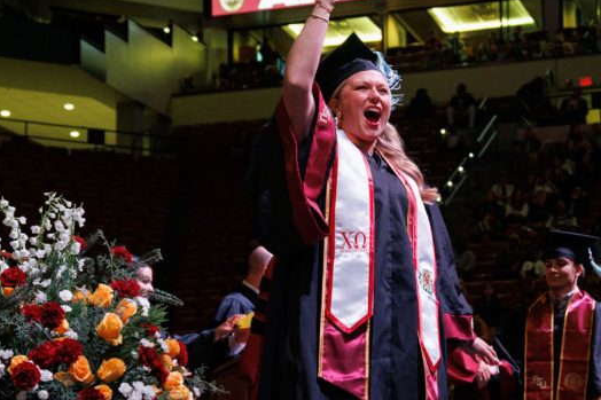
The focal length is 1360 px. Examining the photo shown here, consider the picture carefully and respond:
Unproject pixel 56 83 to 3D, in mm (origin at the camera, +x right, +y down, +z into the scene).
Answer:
(-4218, -2016, 24217)

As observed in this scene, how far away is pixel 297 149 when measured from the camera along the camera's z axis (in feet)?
11.8

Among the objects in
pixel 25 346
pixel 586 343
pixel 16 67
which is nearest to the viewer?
pixel 25 346

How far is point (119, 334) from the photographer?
12.8 feet

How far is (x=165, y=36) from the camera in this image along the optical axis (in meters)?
26.5

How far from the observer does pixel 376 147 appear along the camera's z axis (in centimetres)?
403

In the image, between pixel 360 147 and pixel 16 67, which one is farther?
pixel 16 67

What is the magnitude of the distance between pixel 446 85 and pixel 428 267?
20.2 meters

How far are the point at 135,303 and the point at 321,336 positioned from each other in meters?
0.70

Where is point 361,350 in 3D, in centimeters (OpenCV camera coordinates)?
(16, 40, 359)

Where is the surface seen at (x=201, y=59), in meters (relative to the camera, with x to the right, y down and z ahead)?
(-1.93, -2.75, 27.11)

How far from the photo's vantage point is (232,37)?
27449 millimetres

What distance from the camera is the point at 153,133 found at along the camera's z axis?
24.7 m

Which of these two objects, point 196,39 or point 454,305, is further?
point 196,39

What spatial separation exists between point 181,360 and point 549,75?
1858 cm

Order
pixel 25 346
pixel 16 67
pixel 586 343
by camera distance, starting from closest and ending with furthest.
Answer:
pixel 25 346
pixel 586 343
pixel 16 67

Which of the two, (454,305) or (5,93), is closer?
(454,305)

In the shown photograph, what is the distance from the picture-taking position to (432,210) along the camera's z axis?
409 cm

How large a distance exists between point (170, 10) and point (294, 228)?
77.9ft

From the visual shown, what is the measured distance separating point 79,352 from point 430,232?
3.46 feet

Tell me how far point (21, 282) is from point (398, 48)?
72.5 ft

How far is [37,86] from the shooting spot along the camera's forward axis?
24.3m

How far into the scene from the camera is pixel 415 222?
390 centimetres
